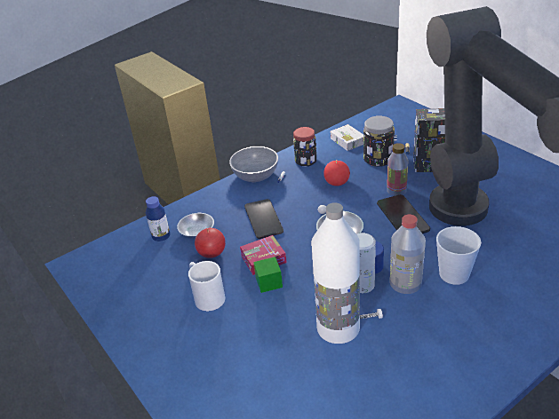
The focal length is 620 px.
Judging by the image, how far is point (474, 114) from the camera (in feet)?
4.493

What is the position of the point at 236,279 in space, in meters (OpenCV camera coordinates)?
(-0.097, 0.159, 1.412)

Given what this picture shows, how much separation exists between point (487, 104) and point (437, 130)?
265 millimetres

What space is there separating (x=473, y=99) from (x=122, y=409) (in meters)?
1.030

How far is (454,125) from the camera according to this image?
138.9 centimetres

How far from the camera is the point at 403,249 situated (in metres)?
1.260

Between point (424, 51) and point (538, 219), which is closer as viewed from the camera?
point (538, 219)

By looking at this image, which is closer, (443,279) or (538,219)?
(443,279)

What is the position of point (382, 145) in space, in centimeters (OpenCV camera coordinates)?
(27.9, -17.5, 167.2)

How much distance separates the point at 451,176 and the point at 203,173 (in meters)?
1.499

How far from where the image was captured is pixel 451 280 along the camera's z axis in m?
1.338

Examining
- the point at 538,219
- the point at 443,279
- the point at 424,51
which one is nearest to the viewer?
the point at 443,279

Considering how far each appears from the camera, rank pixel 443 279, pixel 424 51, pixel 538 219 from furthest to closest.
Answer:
pixel 424 51 > pixel 538 219 > pixel 443 279

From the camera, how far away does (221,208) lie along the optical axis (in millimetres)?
1628

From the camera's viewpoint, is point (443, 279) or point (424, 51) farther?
point (424, 51)

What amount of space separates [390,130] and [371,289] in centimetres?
51.3

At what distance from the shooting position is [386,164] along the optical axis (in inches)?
67.51

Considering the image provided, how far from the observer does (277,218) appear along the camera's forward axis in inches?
61.45

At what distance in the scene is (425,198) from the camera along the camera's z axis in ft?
5.223

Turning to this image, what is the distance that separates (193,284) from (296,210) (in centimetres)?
39.8

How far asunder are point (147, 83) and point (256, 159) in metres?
0.978

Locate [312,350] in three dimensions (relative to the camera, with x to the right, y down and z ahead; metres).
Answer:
(0.066, 0.280, 1.234)

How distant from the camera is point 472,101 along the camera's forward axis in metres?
1.354
